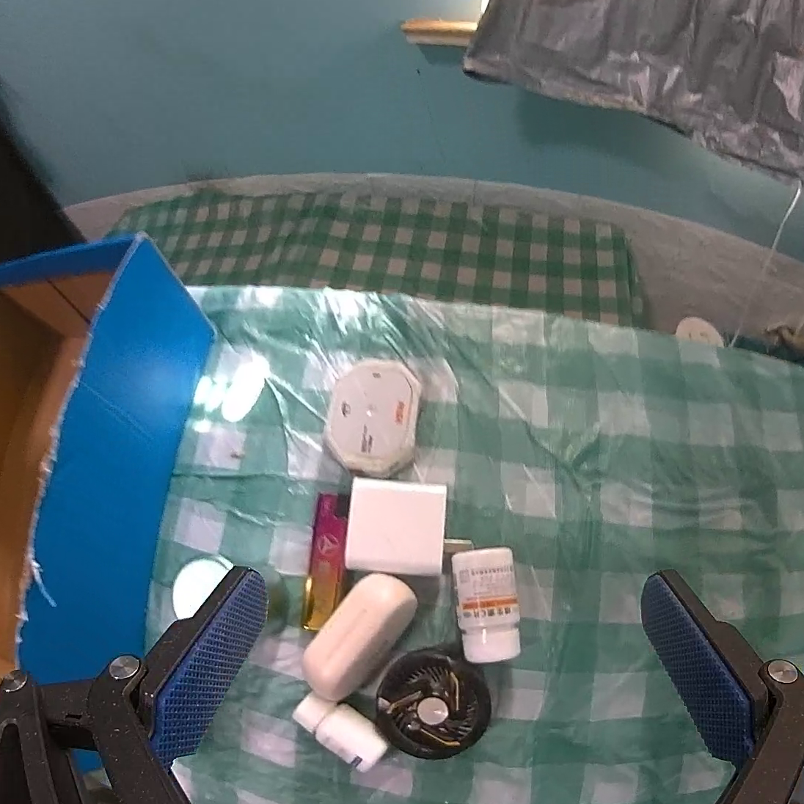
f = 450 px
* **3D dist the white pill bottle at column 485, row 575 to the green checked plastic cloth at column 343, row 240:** 698 mm
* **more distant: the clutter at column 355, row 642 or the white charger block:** the white charger block
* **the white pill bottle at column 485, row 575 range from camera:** 220 mm
